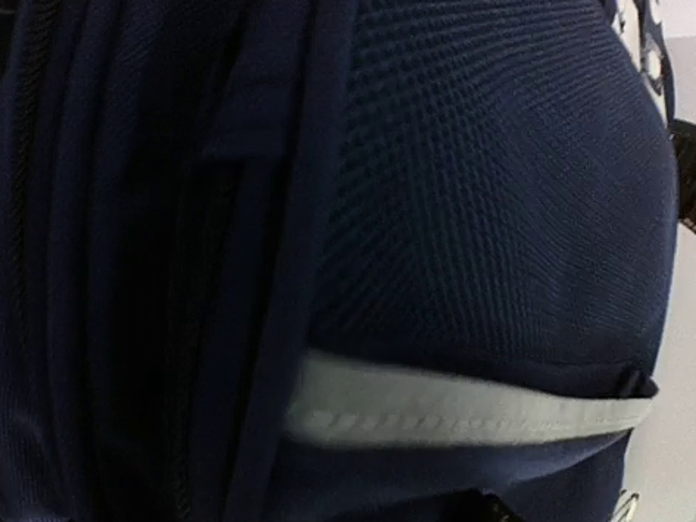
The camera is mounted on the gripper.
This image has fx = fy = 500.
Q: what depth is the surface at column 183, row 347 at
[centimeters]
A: 6.2 cm.
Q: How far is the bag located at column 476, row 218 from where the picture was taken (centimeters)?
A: 8.8 cm.
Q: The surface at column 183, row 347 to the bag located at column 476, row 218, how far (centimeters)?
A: 5.5 cm.
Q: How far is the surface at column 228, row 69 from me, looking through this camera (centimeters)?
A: 6.1 cm.
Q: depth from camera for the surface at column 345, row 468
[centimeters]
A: 7.0 cm.
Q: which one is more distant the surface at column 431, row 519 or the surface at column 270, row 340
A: The surface at column 431, row 519.
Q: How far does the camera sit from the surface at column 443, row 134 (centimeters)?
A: 8.0 cm.
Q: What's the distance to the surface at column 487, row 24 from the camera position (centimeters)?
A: 8.7 cm.
